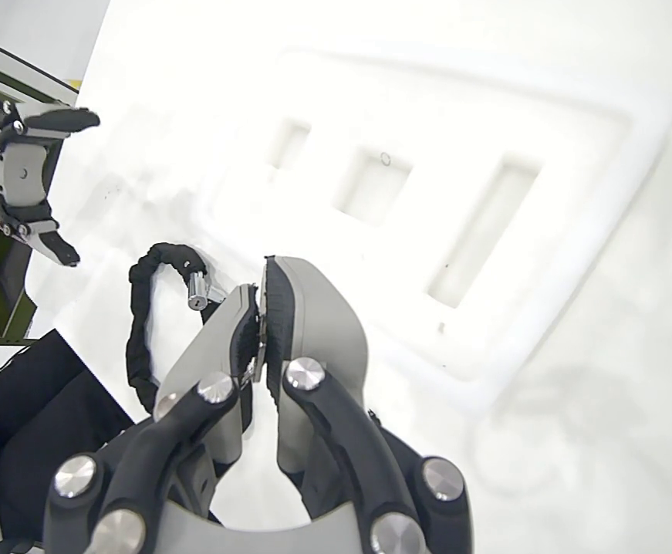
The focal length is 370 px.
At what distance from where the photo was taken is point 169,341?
0.410 metres

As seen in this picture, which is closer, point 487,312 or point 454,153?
point 487,312

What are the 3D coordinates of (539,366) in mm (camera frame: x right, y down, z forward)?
(130, 58, 254)

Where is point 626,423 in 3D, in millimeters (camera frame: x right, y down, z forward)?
(170, 87, 231)

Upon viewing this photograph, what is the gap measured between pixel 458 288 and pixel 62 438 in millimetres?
747

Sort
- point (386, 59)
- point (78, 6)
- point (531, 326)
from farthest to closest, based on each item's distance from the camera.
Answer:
point (78, 6), point (386, 59), point (531, 326)

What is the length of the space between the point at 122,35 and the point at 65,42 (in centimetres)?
214.4

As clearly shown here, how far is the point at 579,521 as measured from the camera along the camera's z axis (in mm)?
234

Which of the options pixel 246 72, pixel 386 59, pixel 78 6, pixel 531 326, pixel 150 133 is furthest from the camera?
pixel 78 6

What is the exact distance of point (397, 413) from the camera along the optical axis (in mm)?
290

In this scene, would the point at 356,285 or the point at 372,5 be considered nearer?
the point at 356,285

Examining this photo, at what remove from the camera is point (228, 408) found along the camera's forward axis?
0.080 meters

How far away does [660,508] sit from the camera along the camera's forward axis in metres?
0.217

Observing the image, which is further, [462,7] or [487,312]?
[462,7]

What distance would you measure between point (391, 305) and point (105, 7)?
96.04 inches

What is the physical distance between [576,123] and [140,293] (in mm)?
435

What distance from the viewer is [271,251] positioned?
12.34 inches

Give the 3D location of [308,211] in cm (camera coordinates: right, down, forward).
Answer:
(-2.6, -5.3, 30.6)

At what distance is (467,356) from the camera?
23.8 centimetres

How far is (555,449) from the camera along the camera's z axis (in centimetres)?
24.5

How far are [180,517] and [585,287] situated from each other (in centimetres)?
26.4

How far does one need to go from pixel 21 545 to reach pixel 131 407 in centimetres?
48.8

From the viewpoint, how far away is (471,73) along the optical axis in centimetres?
25.3
